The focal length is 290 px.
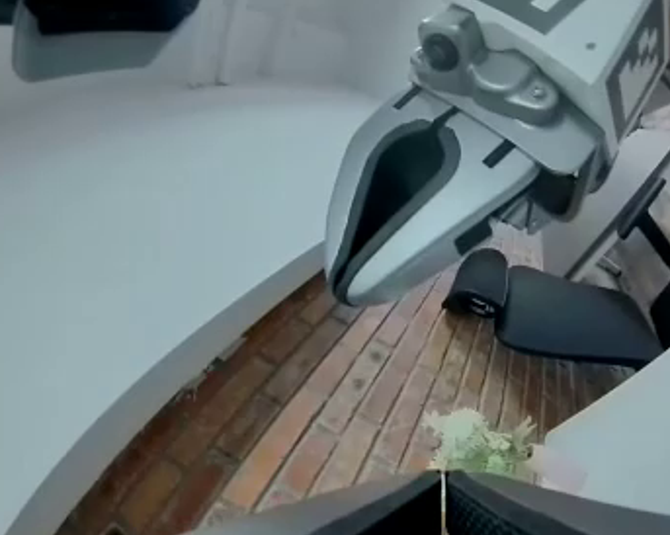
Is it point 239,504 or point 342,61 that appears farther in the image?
point 342,61

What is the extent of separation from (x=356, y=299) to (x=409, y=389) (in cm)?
49.4

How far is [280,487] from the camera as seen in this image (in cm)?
38.1

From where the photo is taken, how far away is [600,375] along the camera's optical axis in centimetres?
65.6

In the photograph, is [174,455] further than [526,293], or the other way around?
[526,293]

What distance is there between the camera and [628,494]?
0.189 m

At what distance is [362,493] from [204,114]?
51.33 inches

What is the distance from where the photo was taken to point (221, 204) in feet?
2.169

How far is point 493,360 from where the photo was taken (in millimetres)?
647

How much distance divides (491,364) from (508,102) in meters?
0.701

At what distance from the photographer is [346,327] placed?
2.140 ft

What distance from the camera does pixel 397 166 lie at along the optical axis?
0.149 meters

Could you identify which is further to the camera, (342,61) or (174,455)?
(342,61)

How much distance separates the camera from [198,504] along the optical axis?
1.127 feet

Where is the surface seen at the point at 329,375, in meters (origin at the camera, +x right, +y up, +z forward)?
(-0.018, -0.204, 0.550)

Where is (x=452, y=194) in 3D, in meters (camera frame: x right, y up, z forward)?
(0.045, 0.031, 0.112)

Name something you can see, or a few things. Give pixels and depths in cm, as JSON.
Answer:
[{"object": "black office chair", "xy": [586, 315], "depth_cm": 55.1}]

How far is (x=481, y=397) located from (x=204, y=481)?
0.559 metres
